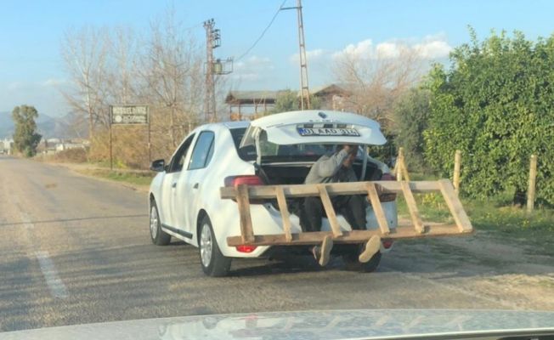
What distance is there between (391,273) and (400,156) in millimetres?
8809

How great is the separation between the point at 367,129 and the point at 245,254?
190cm

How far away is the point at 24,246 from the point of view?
10.0 metres

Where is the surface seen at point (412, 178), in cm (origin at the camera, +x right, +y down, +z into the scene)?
(475, 28, 2289)

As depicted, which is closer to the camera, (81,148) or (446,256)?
(446,256)

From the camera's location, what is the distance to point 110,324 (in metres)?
2.98

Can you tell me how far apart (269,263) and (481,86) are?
7088 mm

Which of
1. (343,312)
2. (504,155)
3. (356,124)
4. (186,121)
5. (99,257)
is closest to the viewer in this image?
(343,312)

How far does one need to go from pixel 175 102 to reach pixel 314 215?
23318 mm

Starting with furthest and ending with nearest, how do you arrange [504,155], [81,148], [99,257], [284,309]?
[81,148], [504,155], [99,257], [284,309]

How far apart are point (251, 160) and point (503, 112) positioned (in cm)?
750

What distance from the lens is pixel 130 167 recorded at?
124ft

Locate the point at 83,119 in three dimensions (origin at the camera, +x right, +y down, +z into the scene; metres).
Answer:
(-16.38, -4.28, 55.31)

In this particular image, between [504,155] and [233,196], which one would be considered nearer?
[233,196]

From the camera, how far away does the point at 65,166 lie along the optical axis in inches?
2219

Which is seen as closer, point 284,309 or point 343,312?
point 343,312

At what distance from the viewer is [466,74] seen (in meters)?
13.8

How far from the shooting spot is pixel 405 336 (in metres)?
2.54

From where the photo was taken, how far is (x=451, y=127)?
46.3ft

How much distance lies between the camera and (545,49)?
1260 centimetres

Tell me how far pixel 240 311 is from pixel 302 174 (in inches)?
91.1

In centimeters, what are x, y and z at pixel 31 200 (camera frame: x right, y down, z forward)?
(-720, 88, 1909)

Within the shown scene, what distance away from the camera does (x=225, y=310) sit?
6000 millimetres
